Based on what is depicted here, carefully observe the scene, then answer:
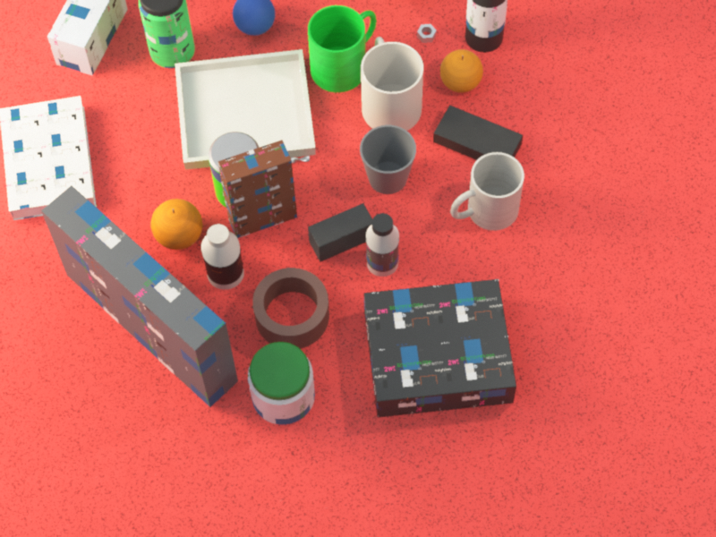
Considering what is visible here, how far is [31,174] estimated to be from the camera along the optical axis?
2307mm

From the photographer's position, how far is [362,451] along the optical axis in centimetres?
213.3

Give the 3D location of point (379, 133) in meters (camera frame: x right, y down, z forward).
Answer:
(0.031, -0.197, 2.282)

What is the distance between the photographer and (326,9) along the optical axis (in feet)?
7.684

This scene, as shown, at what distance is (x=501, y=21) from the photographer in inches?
93.39

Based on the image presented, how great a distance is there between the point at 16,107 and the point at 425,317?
28.14 inches

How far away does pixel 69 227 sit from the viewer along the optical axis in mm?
2077

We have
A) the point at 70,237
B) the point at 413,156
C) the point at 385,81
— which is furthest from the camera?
the point at 385,81

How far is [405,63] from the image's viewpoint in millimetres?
2343

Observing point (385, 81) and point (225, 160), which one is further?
point (385, 81)

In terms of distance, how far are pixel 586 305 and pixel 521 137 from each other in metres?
0.280

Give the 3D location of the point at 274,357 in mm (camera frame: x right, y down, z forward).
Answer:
(-112, 119, 2091)

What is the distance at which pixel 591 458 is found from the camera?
212.3 cm

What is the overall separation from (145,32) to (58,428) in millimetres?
624

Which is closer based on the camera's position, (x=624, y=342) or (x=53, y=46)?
(x=624, y=342)

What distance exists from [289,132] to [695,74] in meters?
0.633

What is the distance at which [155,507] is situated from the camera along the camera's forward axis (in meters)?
2.101
